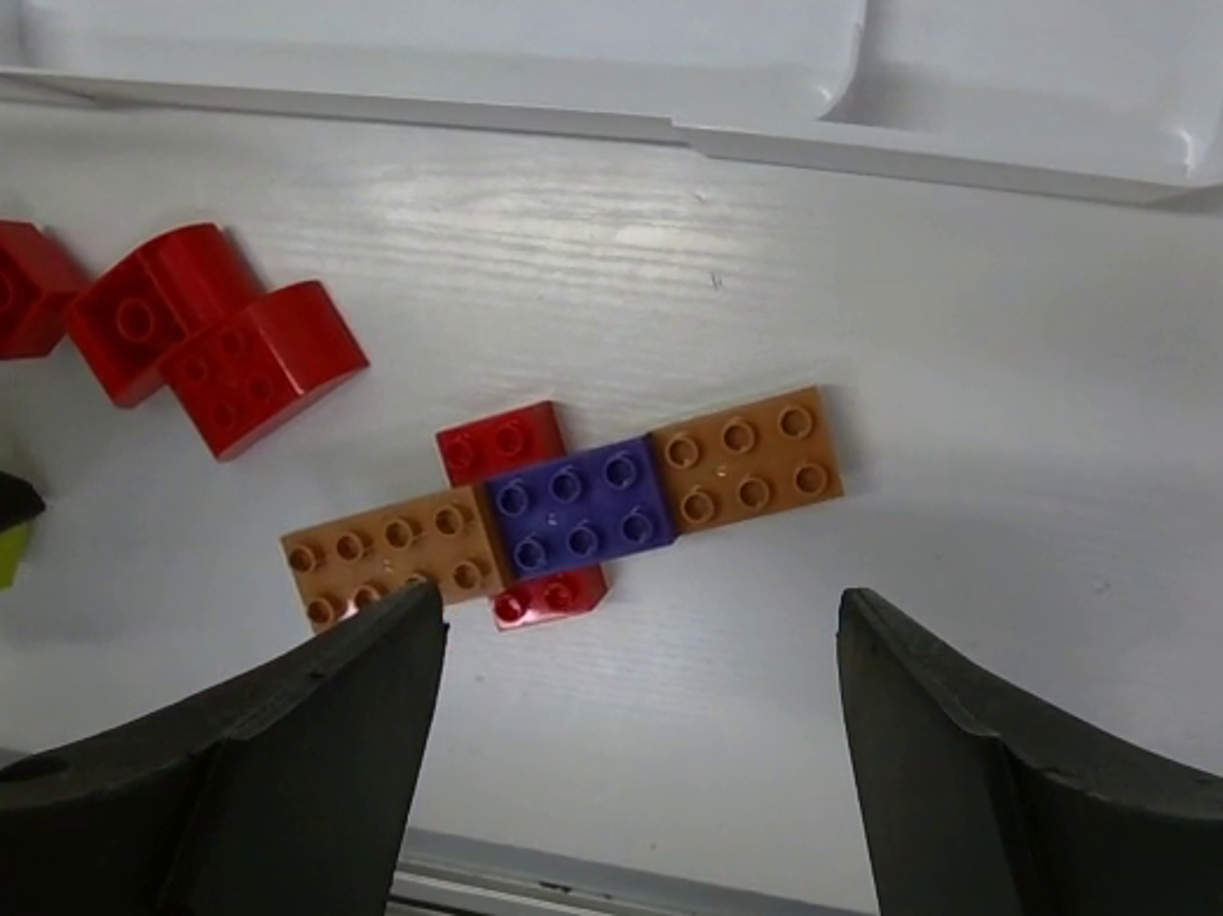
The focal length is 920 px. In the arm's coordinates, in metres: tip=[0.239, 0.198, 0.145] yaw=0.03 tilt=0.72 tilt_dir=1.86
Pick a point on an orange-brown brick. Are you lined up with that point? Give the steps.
Orange-brown brick: at (757, 460)
Where the gripper would land if it went straight down: (741, 489)
Gap right in the image ≈ 0.004 m
Gap up in the image ≈ 0.008 m
Image right, in the arm's axes = (cos(yaw), sin(yaw)) = (cos(0.03), sin(0.03)) = (1.000, 0.030)
Image up, in the arm's axes = (-sin(yaw), cos(yaw)) = (-0.030, 1.000)
Move = gap right × image right + gap up × image up = 0.004 × (1.000, 0.030) + 0.008 × (-0.030, 1.000) = (0.004, 0.008) m
New position = tip + move = (0.239, 0.198) + (0.004, 0.008) = (0.243, 0.206) m
Distance to move = √(0.004² + 0.008²) = 0.009 m
Lined up (within 0.02 m)? 0.009 < 0.02, so yes
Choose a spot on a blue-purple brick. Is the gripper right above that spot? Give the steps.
Blue-purple brick: at (591, 507)
Where the gripper would land if it went straight down: (741, 489)
Gap right in the image ≈ -0.040 m
Gap up in the image ≈ -0.005 m
Image right, in the arm's axes = (cos(yaw), sin(yaw)) = (cos(0.03), sin(0.03)) = (1.000, 0.030)
Image up, in the arm's axes = (-sin(yaw), cos(yaw)) = (-0.030, 1.000)
Move = gap right × image right + gap up × image up = -0.040 × (1.000, 0.030) + (-0.005) × (-0.030, 1.000) = (-0.040, -0.006) m
New position = tip + move = (0.239, 0.198) + (-0.040, -0.006) = (0.199, 0.192) m
Distance to move = √((-0.040)² + (-0.006)²) = 0.040 m
Lined up (within 0.02 m)? 0.040 ≥ 0.02, so no
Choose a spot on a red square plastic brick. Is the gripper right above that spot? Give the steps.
Red square plastic brick: at (8, 284)
Where the gripper would land if it went straight down: (741, 489)
Gap right in the image ≈ -0.231 m
Gap up in the image ≈ 0.057 m
Image right, in the arm's axes = (cos(yaw), sin(yaw)) = (cos(0.03), sin(0.03)) = (1.000, 0.030)
Image up, in the arm's axes = (-sin(yaw), cos(yaw)) = (-0.030, 1.000)
Move = gap right × image right + gap up × image up = -0.231 × (1.000, 0.030) + 0.057 × (-0.030, 1.000) = (-0.233, 0.050) m
New position = tip + move = (0.239, 0.198) + (-0.233, 0.050) = (0.006, 0.248) m
Distance to move = √((-0.233)² + 0.050²) = 0.238 m
Lined up (within 0.02 m)? 0.238 ≥ 0.02, so no
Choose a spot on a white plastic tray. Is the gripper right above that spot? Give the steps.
White plastic tray: at (1132, 69)
Where the gripper would land if it went straight down: (741, 489)
Gap right in the image ≈ 0.095 m
Gap up in the image ≈ 0.110 m
Image right, in the arm's axes = (cos(yaw), sin(yaw)) = (cos(0.03), sin(0.03)) = (1.000, 0.030)
Image up, in the arm's axes = (-sin(yaw), cos(yaw)) = (-0.030, 1.000)
Move = gap right × image right + gap up × image up = 0.095 × (1.000, 0.030) + 0.110 × (-0.030, 1.000) = (0.092, 0.113) m
New position = tip + move = (0.239, 0.198) + (0.092, 0.113) = (0.331, 0.311) m
Distance to move = √(0.092² + 0.113²) = 0.146 m
Lined up (within 0.02 m)? 0.146 ≥ 0.02, so no
